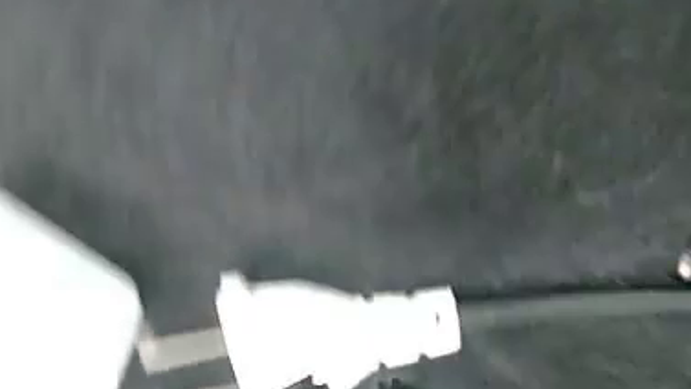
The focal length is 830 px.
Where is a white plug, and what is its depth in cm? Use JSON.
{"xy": [290, 331], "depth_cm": 14.9}
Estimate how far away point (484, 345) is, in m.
0.154
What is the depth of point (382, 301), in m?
0.146
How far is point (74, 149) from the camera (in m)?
0.129
